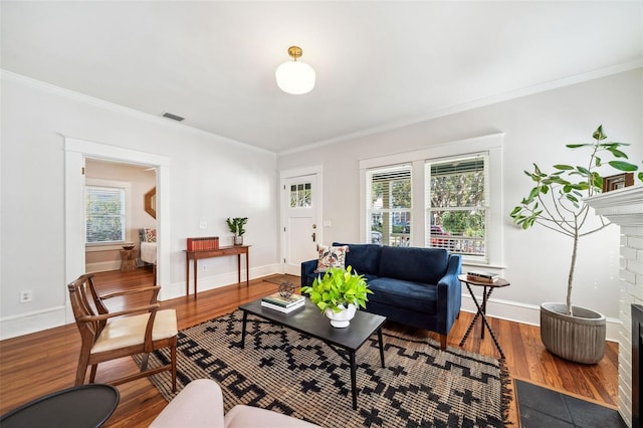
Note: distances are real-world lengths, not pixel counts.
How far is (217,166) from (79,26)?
254cm

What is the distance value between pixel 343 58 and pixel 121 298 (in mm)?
4496

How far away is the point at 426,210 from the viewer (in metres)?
3.46

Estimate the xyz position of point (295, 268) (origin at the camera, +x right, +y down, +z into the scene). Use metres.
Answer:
(-0.55, 1.18, 5.10)

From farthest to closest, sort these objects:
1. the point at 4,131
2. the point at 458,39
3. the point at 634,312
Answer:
the point at 4,131 → the point at 458,39 → the point at 634,312

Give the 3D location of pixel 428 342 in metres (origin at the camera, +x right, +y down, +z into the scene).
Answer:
(1.06, 1.27, 2.36)

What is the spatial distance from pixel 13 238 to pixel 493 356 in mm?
4953

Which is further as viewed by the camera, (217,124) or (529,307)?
(217,124)

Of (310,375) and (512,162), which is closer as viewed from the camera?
(310,375)

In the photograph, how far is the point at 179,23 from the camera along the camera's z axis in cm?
185

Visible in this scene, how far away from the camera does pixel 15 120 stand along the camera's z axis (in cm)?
255

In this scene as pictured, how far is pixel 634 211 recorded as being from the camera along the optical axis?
1271mm

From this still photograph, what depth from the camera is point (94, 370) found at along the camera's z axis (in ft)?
4.93

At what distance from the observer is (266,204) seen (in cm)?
523

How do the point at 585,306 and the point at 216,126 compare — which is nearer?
the point at 585,306

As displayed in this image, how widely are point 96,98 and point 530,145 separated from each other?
17.5ft

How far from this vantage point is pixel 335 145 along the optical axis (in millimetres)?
4488

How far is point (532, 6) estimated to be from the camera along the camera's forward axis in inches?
66.9

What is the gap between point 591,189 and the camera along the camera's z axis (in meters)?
2.17

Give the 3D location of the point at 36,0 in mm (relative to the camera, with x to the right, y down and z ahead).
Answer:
(-1995, -1495, 1660)

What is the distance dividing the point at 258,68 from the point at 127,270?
5.81 meters

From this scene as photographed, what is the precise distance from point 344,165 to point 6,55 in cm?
403

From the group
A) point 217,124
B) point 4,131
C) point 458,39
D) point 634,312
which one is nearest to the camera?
point 634,312
